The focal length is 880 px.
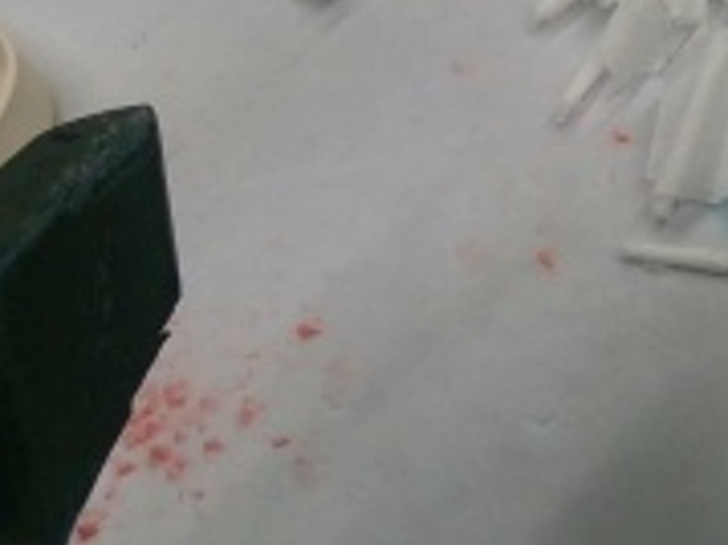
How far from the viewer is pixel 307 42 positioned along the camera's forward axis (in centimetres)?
20.6

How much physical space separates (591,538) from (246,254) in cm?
8.7

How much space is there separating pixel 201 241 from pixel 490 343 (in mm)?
67

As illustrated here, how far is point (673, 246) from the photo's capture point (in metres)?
0.145

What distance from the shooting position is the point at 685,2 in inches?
6.32

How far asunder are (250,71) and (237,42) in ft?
0.040

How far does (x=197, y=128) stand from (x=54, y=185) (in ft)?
0.390

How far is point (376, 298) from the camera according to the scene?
0.532ft

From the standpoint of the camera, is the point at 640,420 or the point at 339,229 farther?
the point at 339,229

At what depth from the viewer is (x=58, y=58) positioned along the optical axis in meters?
0.237

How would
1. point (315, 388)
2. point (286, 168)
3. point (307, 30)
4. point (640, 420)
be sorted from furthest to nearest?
point (307, 30) > point (286, 168) > point (315, 388) > point (640, 420)

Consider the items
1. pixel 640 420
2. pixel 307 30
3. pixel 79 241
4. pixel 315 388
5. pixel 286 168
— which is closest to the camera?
pixel 79 241

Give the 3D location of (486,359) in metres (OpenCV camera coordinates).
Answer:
(0.021, 0.015, 0.148)

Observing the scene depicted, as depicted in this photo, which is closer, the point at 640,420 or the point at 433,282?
the point at 640,420

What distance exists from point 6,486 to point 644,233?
109 mm

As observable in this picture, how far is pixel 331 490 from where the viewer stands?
0.146 m

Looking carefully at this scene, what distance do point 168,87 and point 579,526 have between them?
5.59 inches

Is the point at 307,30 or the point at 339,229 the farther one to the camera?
the point at 307,30

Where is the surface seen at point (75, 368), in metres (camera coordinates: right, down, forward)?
(-0.026, 0.009, 0.085)

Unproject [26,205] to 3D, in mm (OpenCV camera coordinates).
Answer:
(-30, -6, 83)

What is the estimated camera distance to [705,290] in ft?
0.459

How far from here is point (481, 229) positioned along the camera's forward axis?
0.161 m

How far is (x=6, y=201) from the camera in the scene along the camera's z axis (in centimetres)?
8.5
